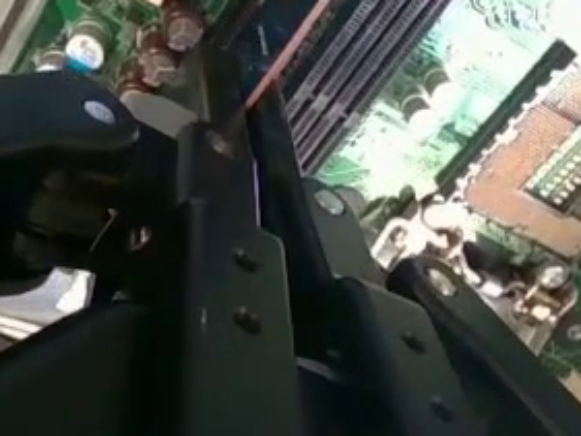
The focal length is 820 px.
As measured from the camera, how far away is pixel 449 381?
0.09m

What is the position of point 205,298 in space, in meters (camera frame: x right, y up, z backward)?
(-0.009, -0.008, -0.083)

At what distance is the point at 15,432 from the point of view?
0.07 m

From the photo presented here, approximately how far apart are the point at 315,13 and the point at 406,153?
0.05 m

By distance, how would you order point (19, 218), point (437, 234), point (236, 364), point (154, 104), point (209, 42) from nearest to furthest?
point (236, 364)
point (19, 218)
point (154, 104)
point (209, 42)
point (437, 234)

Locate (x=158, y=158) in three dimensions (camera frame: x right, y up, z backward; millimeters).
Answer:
(-19, 9, -115)

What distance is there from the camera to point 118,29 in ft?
0.52

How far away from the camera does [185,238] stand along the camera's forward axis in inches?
3.71

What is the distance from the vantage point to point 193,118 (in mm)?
130

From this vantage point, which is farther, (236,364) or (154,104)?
(154,104)

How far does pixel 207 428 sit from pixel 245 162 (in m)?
0.06

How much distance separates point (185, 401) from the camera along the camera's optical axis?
0.229ft

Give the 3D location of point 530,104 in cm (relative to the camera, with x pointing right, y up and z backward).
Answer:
(5.0, 2.4, -17.8)

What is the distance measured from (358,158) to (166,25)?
0.185 ft

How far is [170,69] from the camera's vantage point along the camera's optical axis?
0.501ft

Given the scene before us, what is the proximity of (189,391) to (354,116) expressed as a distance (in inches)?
4.26

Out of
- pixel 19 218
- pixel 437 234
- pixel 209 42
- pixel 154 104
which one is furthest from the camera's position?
pixel 437 234

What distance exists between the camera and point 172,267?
9.1 cm

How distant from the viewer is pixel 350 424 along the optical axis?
87mm

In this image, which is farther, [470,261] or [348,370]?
[470,261]

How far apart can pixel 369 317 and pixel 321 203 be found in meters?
0.03

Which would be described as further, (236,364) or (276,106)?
(276,106)

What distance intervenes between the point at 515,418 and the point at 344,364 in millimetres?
25
